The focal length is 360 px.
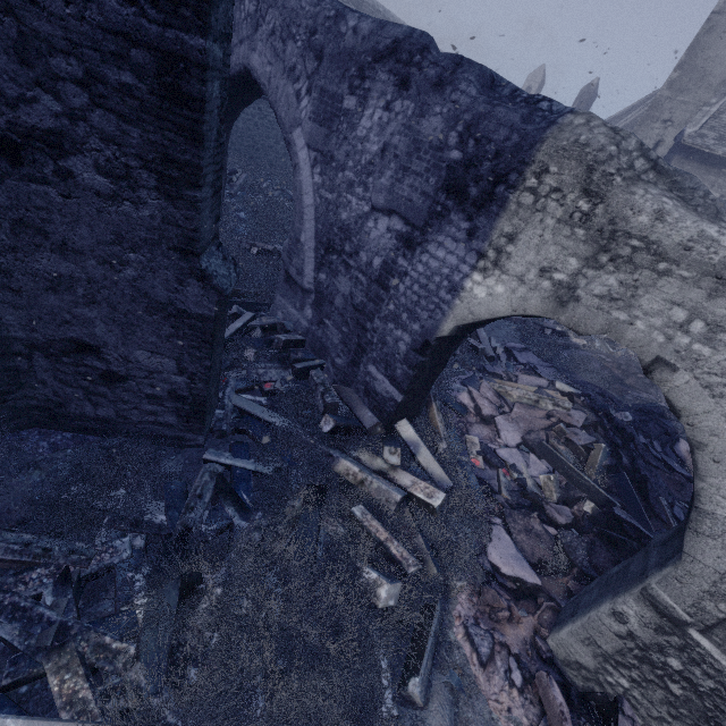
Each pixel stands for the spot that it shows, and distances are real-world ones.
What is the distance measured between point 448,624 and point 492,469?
8.44 ft

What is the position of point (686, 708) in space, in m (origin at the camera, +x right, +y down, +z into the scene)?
(2.64, 2.82, 2.96)

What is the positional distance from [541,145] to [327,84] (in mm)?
3199

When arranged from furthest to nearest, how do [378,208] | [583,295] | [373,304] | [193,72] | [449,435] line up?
[449,435] > [373,304] > [378,208] > [583,295] > [193,72]

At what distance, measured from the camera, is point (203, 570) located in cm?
318

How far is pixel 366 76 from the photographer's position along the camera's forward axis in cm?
436

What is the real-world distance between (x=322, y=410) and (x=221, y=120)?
330 centimetres

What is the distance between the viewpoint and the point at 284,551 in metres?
3.49

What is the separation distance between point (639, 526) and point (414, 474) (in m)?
3.30

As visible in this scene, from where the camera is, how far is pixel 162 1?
2.09m

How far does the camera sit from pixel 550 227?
3.20 meters

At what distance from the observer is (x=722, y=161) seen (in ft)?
48.5

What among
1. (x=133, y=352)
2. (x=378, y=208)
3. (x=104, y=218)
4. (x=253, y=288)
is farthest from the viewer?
(x=253, y=288)

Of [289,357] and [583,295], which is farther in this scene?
[289,357]

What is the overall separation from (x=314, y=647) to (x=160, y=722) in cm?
111

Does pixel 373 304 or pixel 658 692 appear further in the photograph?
pixel 373 304

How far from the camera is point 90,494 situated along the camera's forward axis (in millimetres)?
3344

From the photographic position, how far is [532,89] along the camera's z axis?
37.6 m

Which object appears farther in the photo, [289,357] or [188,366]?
[289,357]

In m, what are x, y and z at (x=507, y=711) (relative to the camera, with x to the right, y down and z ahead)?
(1.30, 3.15, 3.27)

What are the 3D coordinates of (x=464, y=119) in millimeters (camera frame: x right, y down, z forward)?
(1011, -2423, 3615)

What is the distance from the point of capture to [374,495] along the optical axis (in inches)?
164

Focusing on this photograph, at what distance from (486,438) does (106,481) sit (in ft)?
18.2
